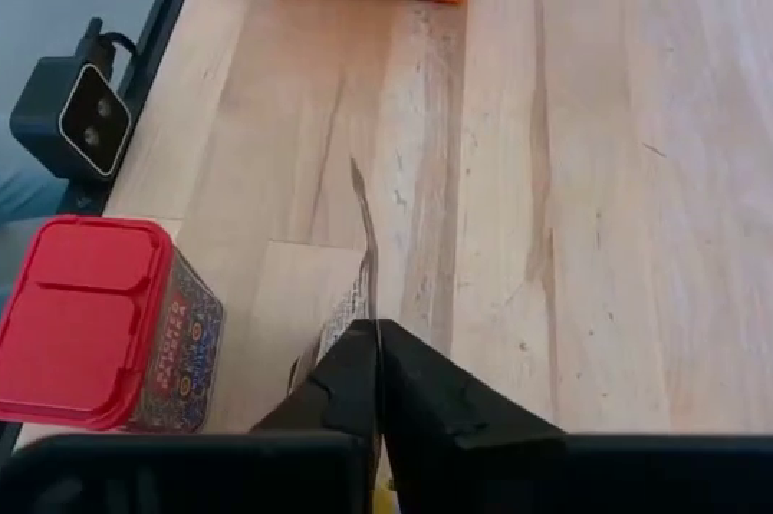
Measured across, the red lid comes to 5 cm.
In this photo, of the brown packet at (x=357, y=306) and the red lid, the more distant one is the brown packet.
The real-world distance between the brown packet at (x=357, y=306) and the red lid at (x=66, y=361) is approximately 12 cm.
